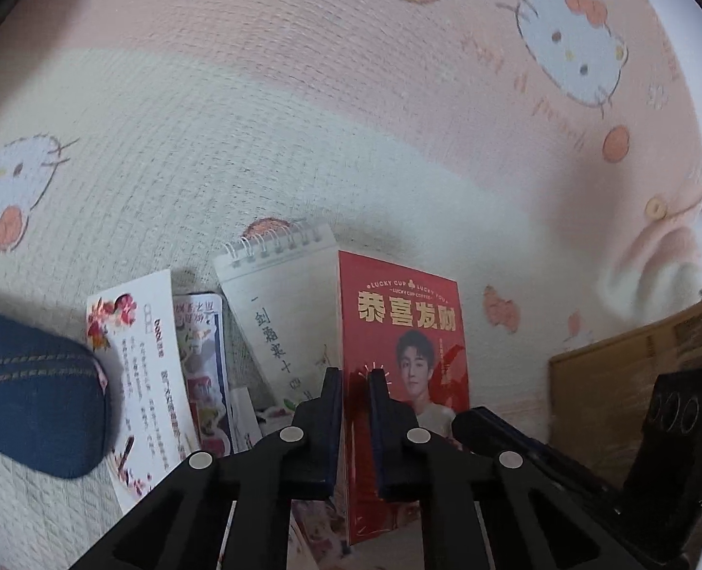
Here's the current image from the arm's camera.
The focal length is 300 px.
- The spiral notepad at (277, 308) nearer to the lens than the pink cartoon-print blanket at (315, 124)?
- yes
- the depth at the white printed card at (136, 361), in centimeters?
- 10.6 centimeters
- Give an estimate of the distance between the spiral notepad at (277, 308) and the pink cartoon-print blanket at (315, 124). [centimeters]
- 14.8 centimeters
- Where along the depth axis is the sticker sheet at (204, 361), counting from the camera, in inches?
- 4.8 inches
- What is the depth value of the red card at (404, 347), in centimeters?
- 13.1 centimeters
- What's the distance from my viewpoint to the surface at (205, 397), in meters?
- 0.116 meters
